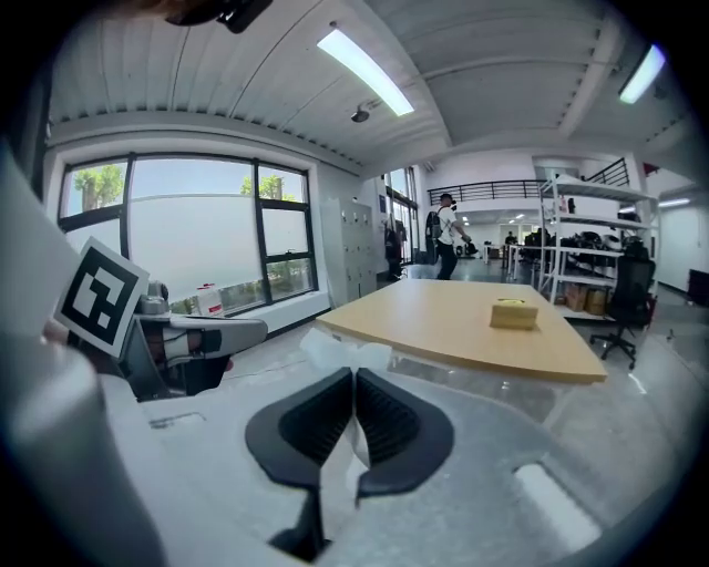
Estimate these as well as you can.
Ranking the spot at pixel 312,248 and the spot at pixel 267,253 by distance from the camera, which comes out farther?
Answer:
spot at pixel 312,248
Which one is closer to the lens, the spot at pixel 265,367 or the box @ 512,313, in this image?
Answer:
box @ 512,313
Does the spot at pixel 256,236 lie beyond 370 centimeters of the camera? True or false?
Answer:
False
what depth is the spot at pixel 246,150 at
(in centimeters) Leave out the unit.
Answer:
159
Of the two, the spot at pixel 306,228 and the spot at pixel 224,264, which is closest to the camera?
Answer:
spot at pixel 224,264
